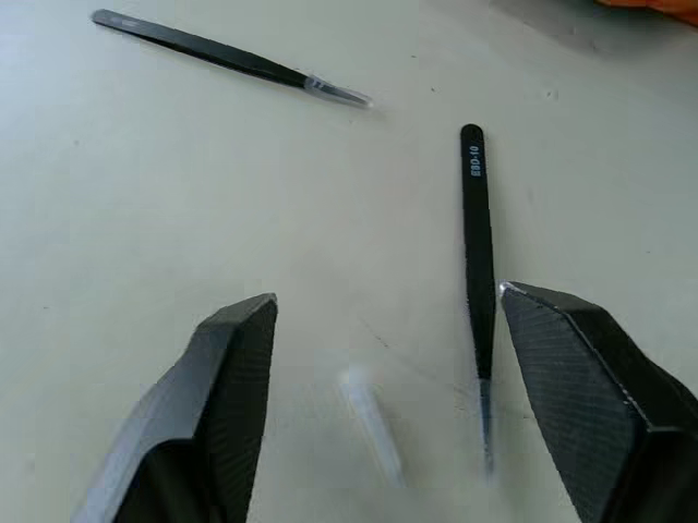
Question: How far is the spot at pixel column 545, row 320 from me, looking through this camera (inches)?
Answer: 3.2 inches.

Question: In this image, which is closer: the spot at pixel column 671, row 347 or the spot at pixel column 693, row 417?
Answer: The spot at pixel column 693, row 417.

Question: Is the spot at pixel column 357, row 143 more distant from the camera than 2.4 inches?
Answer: Yes.

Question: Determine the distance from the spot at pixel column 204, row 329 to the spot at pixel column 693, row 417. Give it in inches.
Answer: 2.9 inches.

